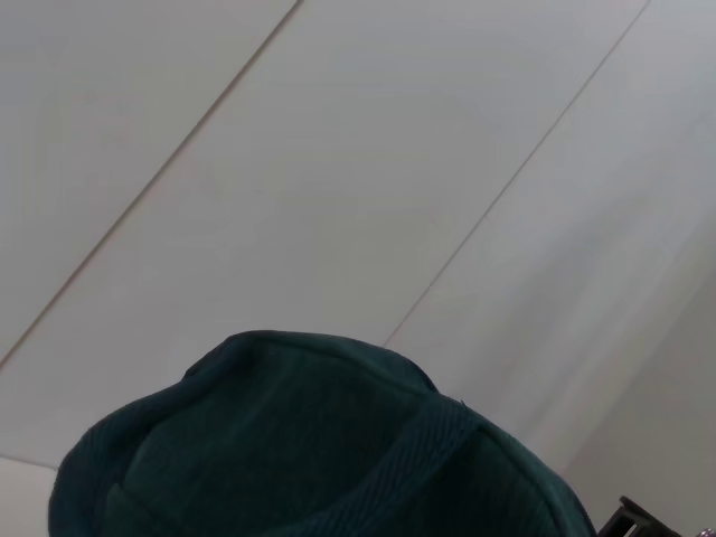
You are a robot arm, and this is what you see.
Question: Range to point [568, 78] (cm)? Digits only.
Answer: 74.5

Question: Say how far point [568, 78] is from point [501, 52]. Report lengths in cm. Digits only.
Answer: 14.8

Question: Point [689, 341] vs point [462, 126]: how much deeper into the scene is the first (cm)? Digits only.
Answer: 111.4

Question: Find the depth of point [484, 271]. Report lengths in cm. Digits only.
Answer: 84.0

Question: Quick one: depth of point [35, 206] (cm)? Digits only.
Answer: 39.5

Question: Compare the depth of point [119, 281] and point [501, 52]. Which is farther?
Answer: point [501, 52]

